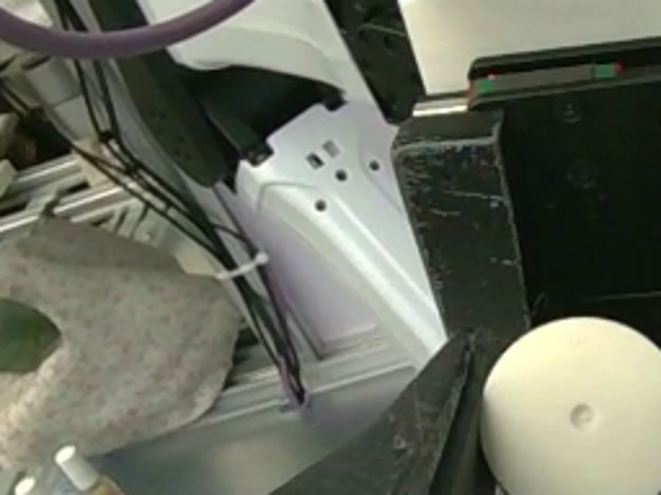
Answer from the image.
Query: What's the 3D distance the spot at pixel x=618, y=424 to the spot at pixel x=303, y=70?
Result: Approx. 347mm
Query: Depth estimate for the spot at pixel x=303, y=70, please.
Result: Approx. 451mm
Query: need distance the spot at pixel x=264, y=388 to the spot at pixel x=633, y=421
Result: Approx. 827mm
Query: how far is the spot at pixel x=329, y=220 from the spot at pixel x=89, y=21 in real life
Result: Approx. 297mm
